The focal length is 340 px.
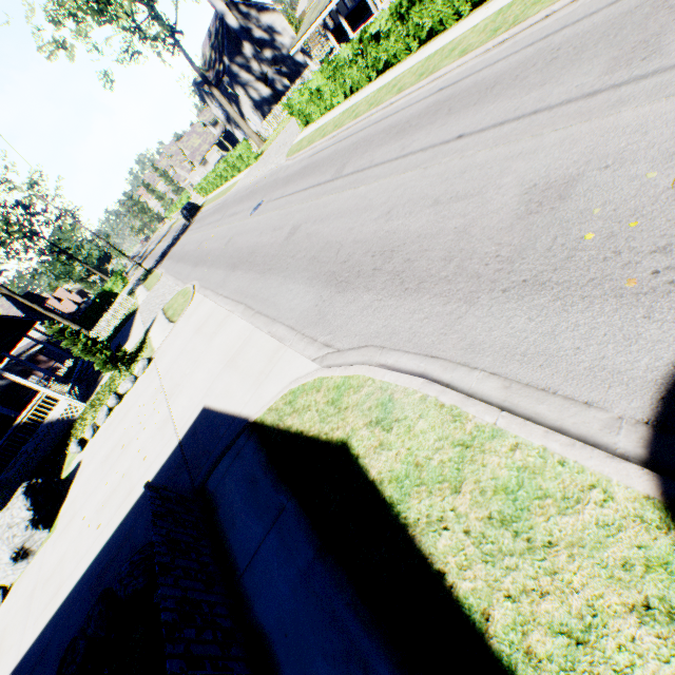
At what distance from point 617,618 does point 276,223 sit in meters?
13.3

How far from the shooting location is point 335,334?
593cm

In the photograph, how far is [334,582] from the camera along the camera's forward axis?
10.9 ft

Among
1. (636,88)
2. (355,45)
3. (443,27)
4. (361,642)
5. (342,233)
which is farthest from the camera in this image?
(355,45)

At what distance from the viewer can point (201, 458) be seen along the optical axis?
6.65m

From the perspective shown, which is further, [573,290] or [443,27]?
[443,27]

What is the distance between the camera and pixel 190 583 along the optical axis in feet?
12.6

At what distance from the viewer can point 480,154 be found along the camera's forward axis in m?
6.11

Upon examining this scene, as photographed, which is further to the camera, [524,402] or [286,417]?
[286,417]

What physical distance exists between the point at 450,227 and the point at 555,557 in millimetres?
4580

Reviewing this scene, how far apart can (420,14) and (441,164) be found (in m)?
9.64

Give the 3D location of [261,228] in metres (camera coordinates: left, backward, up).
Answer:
(3.27, -14.41, 4.66)

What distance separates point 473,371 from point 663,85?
4364mm

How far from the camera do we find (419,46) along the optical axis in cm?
1385

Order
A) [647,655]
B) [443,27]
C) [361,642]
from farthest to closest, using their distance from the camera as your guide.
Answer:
[443,27]
[361,642]
[647,655]

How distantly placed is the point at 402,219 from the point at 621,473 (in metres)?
5.44

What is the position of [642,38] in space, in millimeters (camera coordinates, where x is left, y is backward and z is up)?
(-4485, -4957, 4392)

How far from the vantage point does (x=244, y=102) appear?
40562mm

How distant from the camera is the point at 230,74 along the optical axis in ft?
124

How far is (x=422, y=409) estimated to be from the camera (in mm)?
3771

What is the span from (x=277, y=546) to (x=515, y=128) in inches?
293

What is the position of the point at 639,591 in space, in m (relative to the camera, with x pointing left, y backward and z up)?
(-1.81, -2.03, -1.52)
